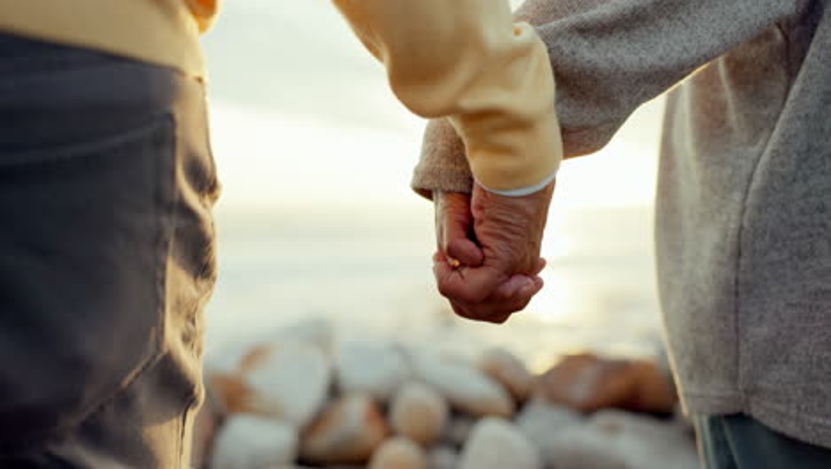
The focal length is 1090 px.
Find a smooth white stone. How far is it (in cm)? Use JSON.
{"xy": [464, 386], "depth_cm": 235.5}
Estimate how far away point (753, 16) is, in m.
1.004
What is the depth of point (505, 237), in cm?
103.6
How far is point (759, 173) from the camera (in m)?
1.035
